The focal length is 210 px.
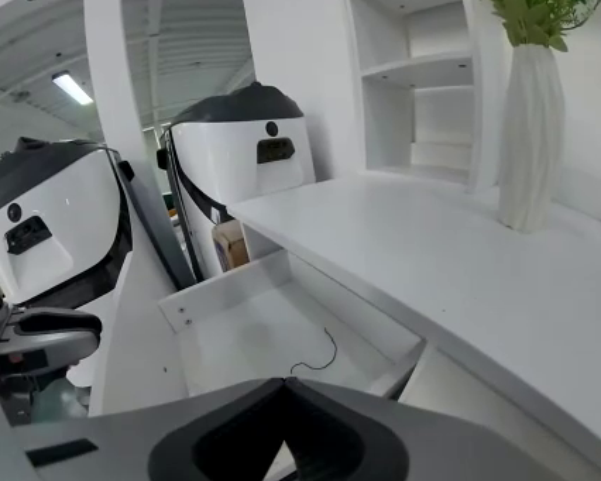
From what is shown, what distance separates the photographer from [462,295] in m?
0.114

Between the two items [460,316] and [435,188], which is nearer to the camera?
[460,316]

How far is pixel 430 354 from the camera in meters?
0.117

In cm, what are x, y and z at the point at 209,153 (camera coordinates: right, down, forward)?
(-29.3, -29.7, 66.1)

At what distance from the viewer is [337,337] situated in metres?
0.332

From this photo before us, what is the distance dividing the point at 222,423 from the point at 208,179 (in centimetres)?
75.8

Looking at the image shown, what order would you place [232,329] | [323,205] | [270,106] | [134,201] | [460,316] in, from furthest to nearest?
[134,201] → [270,106] → [232,329] → [323,205] → [460,316]

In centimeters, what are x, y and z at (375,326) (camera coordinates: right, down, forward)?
(11.4, 12.4, 29.1)

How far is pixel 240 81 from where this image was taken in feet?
13.602

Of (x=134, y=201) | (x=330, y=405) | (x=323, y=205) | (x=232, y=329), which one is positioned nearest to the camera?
(x=330, y=405)

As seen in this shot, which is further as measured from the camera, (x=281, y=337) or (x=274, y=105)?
(x=274, y=105)

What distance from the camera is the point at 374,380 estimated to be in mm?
254

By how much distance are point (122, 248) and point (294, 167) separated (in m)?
0.687

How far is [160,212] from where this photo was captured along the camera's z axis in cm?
116.5

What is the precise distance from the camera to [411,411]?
0.202 ft

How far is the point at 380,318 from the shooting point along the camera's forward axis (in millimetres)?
278

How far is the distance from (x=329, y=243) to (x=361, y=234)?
0.120ft

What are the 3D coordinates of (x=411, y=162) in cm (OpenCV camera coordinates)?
(35.3, -25.6, 64.9)

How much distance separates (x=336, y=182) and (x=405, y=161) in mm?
311

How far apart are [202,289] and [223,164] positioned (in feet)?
1.511

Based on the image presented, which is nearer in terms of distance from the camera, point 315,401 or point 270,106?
point 315,401

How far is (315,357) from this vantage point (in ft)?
0.985

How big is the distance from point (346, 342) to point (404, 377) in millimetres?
145
